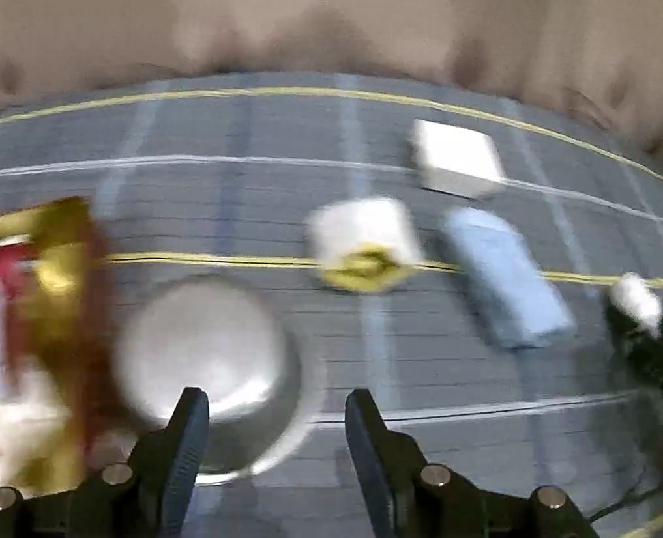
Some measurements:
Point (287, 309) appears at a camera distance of 25 cm.
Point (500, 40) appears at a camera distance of 39 cm.
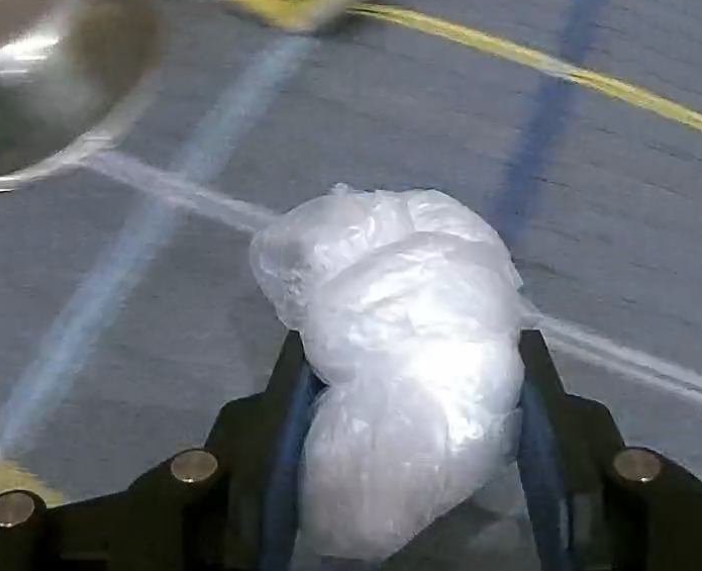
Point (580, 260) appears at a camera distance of 19 cm.
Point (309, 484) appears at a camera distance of 9 cm.
